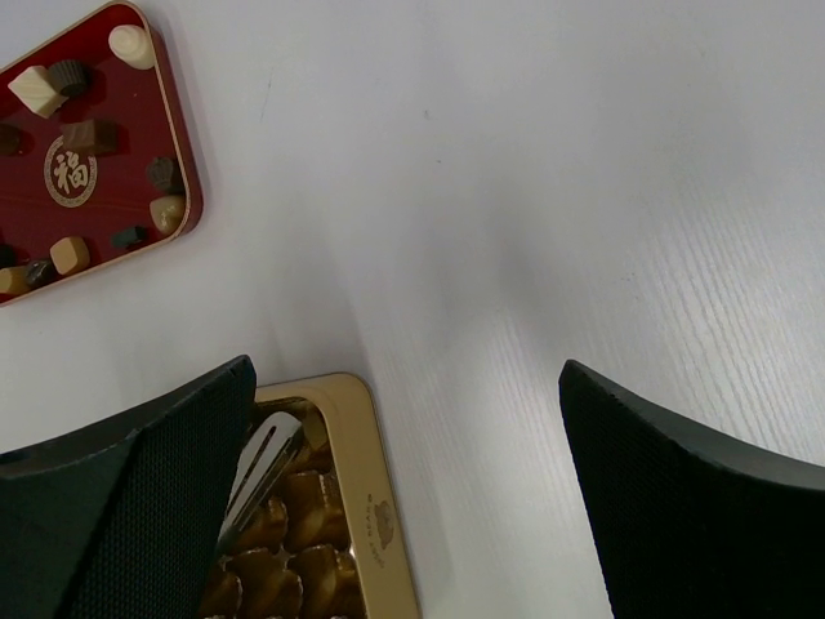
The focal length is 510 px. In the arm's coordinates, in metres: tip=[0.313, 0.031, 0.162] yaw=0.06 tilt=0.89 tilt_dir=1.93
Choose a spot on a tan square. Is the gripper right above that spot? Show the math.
Tan square: at (70, 252)
Where the gripper would land: (498, 332)
Gap right in the picture ≈ -0.315 m
Gap up in the picture ≈ 0.052 m
Picture right, in the arm's axes = (cos(yaw), sin(yaw)) = (cos(0.06), sin(0.06)) = (0.998, 0.060)
Picture up, in the arm's axes = (-sin(yaw), cos(yaw)) = (-0.060, 0.998)
Move = gap right × picture right + gap up × picture up = -0.315 × (0.998, 0.060) + 0.052 × (-0.060, 0.998) = (-0.317, 0.033) m
Goal = tip + move = (0.313, 0.031) + (-0.317, 0.033) = (-0.004, 0.064) m
Length of the move = √((-0.317)² + 0.033²) = 0.319 m
Lined up (within 0.02 m)? 0.319 ≥ 0.02, so no
